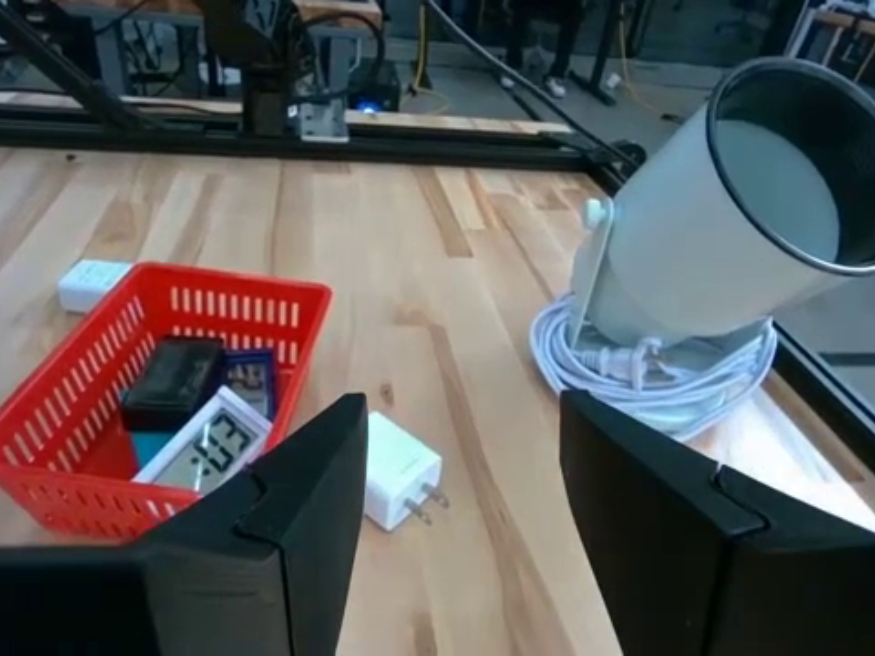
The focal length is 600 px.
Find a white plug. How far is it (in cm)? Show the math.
Location: (394, 469)
Edges: (401, 524), (406, 431)
Span in the image = sqrt((406 - 401)^2 + (524 - 431)^2) = 93 px
Real span ≈ 4.3 cm
Depth = focal length * real span / span in the image = 600 * 4.3 / 93 = 27.7 cm
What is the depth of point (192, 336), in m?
0.353
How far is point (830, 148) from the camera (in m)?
0.297
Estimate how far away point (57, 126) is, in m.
0.599
